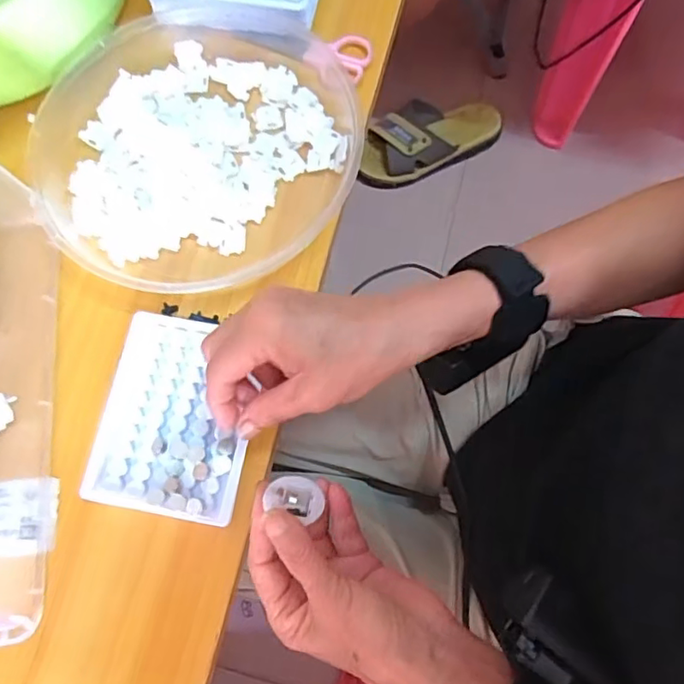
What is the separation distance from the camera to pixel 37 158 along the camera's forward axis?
429 millimetres

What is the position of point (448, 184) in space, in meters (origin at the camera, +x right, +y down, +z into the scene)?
(0.184, -0.267, 1.037)

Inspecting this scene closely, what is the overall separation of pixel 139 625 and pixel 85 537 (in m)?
0.067

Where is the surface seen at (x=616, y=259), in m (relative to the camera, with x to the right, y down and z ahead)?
(0.149, -0.043, 0.320)

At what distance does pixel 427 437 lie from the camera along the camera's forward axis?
46.9cm

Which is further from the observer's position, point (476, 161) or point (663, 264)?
point (476, 161)

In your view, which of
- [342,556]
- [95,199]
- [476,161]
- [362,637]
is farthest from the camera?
[476,161]

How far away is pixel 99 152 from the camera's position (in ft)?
1.516

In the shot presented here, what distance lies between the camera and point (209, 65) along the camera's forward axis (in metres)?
0.482

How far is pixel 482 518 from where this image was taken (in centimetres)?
42.0

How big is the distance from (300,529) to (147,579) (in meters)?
0.133

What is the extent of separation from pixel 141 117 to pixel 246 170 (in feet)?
0.317

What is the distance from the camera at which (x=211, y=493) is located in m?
0.354

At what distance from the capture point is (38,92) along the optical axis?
475 millimetres

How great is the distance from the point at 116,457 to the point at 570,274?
11.69 inches

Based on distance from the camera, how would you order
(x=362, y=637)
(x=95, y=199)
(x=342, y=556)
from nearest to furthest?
1. (x=362, y=637)
2. (x=342, y=556)
3. (x=95, y=199)

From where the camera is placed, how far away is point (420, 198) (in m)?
1.040

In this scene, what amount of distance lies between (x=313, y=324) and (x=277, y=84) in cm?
26.5

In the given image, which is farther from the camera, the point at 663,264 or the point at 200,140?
the point at 200,140

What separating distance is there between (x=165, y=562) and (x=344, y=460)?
0.192 m

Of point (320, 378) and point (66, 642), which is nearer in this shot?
point (320, 378)

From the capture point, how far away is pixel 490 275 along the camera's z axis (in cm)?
31.1

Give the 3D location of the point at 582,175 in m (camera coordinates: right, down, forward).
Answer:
(0.419, -0.284, 1.043)
